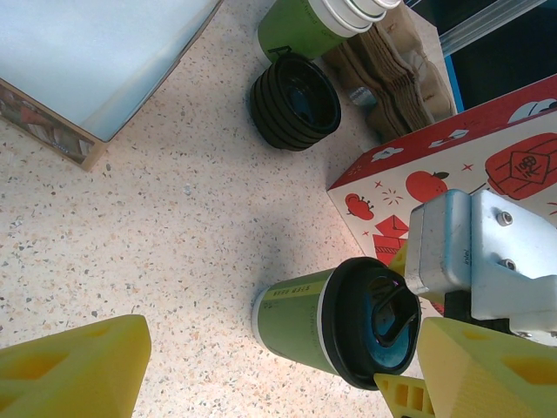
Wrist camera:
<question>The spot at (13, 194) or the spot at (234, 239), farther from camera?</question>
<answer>spot at (234, 239)</answer>
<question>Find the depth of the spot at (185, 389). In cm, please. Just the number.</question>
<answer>25.2</answer>
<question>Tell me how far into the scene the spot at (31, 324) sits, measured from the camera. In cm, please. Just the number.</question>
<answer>20.4</answer>
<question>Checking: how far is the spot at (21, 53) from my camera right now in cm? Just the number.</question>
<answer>21.0</answer>
